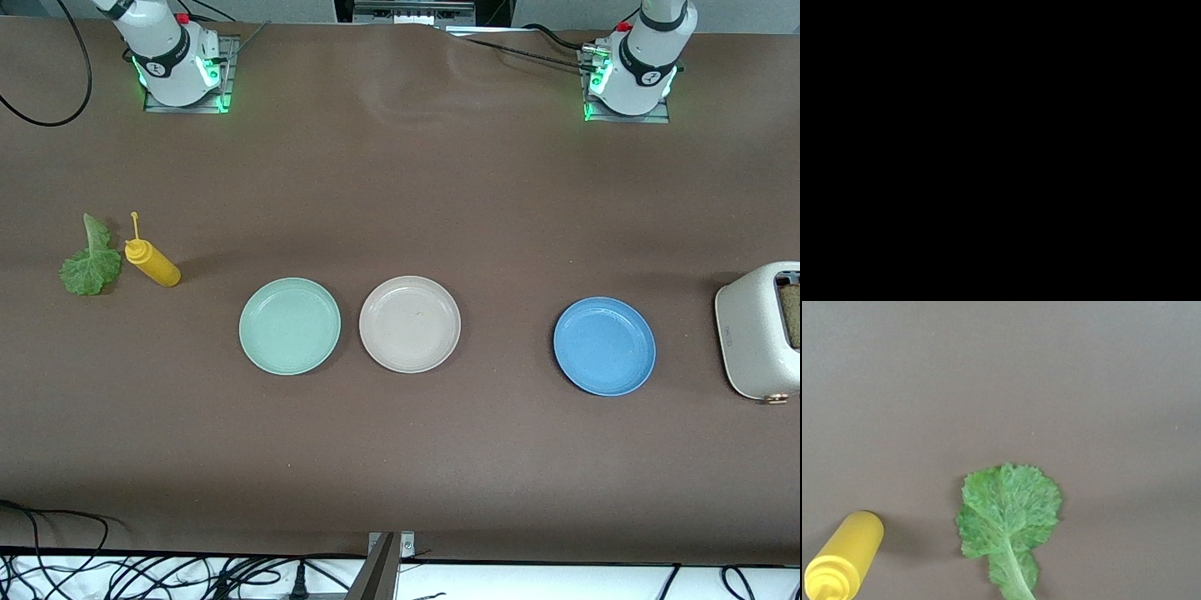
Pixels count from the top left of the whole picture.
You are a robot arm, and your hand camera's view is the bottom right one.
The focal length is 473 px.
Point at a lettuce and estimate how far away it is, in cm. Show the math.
Location: (1007, 517)
Endpoints: (995, 585), (1017, 465)
Size in pixels = √((1017 - 995)² + (585 - 465)²) = 122 px
True size ≈ 13.8 cm
Distance = focal length · true size / size in pixels = 473 · 13.8 / 122 = 53.5 cm
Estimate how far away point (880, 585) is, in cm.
55.7
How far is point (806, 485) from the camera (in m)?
0.519
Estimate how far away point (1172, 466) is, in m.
0.520
